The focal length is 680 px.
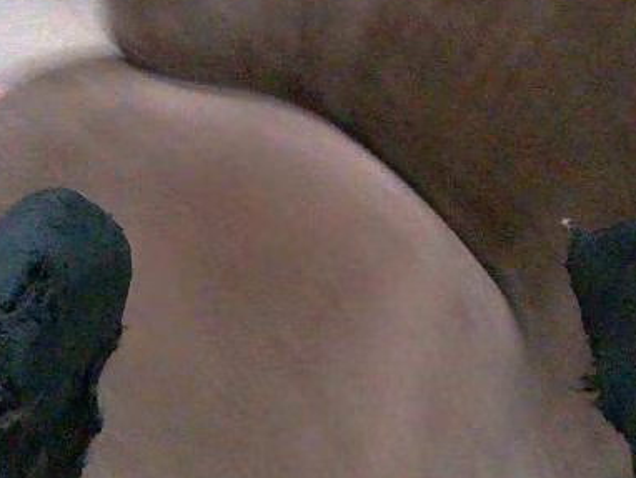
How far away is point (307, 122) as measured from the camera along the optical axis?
0.825 meters

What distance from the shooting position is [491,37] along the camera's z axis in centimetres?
69.0

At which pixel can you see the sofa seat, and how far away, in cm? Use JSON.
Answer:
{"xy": [268, 338], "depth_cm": 54.3}

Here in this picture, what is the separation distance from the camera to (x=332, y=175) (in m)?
0.741

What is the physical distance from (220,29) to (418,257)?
0.353m

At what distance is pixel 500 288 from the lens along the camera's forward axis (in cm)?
70.7

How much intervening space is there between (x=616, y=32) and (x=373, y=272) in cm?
31.7

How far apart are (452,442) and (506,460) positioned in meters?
0.050

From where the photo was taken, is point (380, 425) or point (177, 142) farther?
point (177, 142)

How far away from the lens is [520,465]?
21.13 inches

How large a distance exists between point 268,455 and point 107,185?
284 mm

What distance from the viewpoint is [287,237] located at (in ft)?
2.075

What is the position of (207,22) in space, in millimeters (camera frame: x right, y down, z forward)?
(-130, -253, 773)

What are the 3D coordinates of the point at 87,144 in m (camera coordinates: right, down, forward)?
(-0.226, -0.093, 0.653)

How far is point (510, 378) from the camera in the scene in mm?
622

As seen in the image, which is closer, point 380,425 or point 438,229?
point 380,425

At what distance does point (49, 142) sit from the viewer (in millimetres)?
649

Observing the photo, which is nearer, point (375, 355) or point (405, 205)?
point (375, 355)
